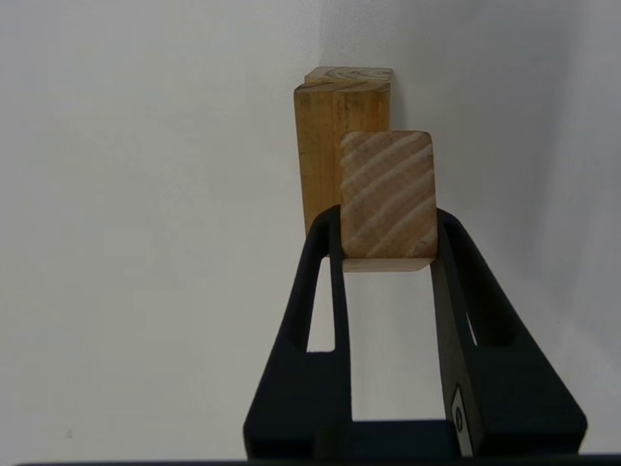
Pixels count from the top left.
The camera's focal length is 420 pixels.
Of the small triangular building block at pixel (387, 190) and the spot at pixel (50, 204), the shallower in depth is the small triangular building block at pixel (387, 190).
For the spot at pixel (145, 35) versus the spot at pixel (421, 413), closer to the camera is the spot at pixel (145, 35).
The distance from the camera to the spot at pixel (106, 342) exceeds that to the spot at pixel (522, 292) by 69mm.
From the camera's viewpoint, the farther of the spot at pixel (178, 57) and the spot at pixel (321, 88) is the spot at pixel (178, 57).
The direct distance between the small triangular building block at pixel (387, 190) and the spot at pixel (145, 35) works out to 124mm.
